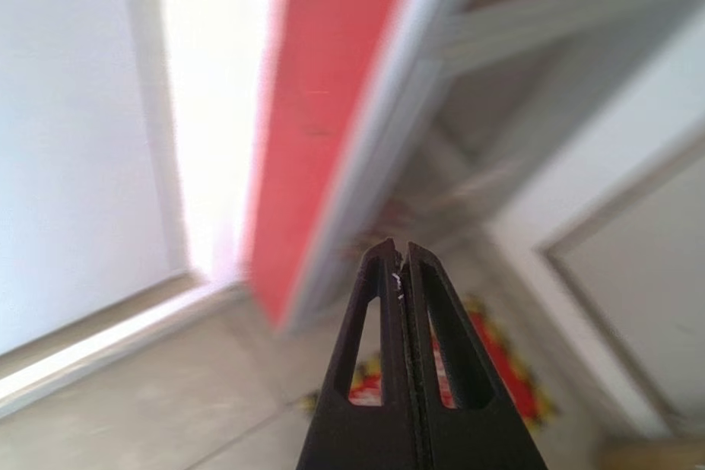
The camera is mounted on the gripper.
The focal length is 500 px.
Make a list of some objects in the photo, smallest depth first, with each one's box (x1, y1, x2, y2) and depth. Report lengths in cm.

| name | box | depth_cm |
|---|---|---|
| red panel | [250, 0, 398, 325] | 46.9 |
| red yellow floor sign | [349, 296, 556, 430] | 138.1 |

